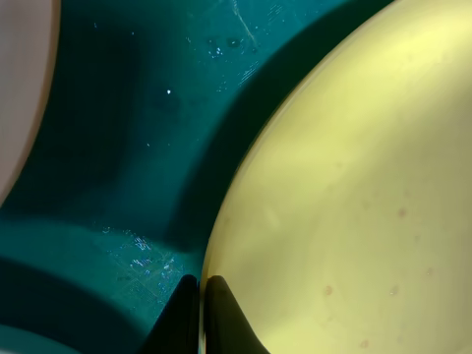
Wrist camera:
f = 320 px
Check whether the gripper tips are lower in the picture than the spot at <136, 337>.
No.
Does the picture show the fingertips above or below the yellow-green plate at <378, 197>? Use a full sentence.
In the picture, the fingertips are below the yellow-green plate at <378, 197>.
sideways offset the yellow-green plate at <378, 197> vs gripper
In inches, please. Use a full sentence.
Lining my fingers up with the yellow-green plate at <378, 197> takes a sideways move of 2.4 in to the right.
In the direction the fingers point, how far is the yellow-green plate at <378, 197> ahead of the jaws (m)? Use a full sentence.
Along the tool axis, the yellow-green plate at <378, 197> sits beyond the tool tip by 0.024 m.
